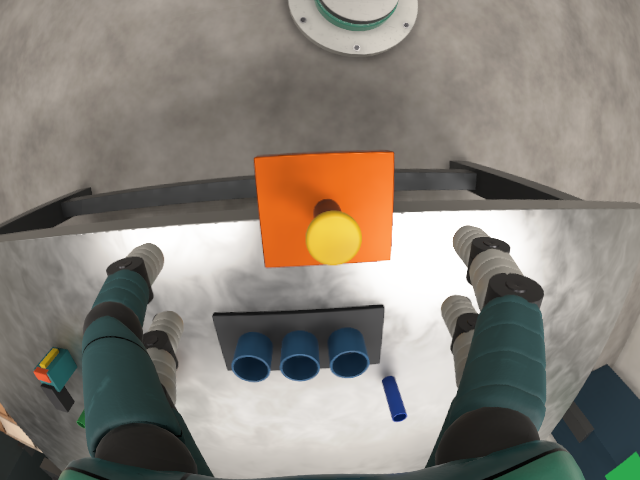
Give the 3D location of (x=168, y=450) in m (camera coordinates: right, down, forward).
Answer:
(-0.024, 0.034, 0.036)

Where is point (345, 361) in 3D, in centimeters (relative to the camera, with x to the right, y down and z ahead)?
(3.4, 16.0, 37.7)

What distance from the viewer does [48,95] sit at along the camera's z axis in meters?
0.90

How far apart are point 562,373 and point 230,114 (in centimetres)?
128.5

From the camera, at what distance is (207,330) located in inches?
15.02

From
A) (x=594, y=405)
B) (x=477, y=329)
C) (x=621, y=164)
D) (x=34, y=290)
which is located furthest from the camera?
(x=594, y=405)

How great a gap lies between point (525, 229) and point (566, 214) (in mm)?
87

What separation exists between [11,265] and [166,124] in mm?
847

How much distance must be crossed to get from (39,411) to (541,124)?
2.14 meters

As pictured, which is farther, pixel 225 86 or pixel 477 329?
pixel 225 86

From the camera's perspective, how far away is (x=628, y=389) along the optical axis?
57.62 inches

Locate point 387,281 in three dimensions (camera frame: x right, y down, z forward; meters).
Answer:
(0.083, 0.051, 0.366)

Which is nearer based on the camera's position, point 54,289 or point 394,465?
point 54,289

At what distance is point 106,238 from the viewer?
327 millimetres

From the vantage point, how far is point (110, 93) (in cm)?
94.3

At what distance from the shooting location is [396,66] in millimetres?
985

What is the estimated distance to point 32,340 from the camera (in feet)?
1.28

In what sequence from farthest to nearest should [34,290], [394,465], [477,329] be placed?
[394,465] > [34,290] > [477,329]

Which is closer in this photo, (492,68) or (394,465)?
(394,465)

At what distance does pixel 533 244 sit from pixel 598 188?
5.073ft

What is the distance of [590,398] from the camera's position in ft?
5.15

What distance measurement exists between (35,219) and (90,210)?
0.743 ft

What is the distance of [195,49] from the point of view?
0.92 m
